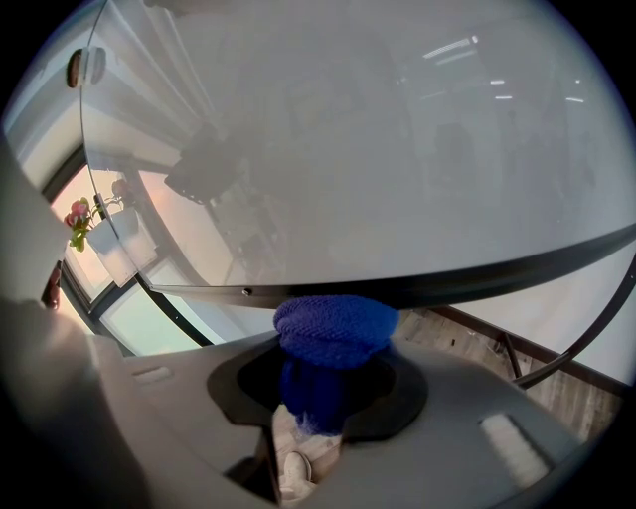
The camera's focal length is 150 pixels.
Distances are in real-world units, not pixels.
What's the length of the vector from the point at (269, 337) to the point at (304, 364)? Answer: roughly 2.5 cm
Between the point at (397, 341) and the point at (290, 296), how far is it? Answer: roughly 7.4 cm
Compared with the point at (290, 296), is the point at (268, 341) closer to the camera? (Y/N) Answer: Y
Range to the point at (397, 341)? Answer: roughly 7.5 cm
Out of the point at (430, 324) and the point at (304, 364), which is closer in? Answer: the point at (304, 364)
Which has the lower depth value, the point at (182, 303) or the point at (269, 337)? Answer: the point at (269, 337)
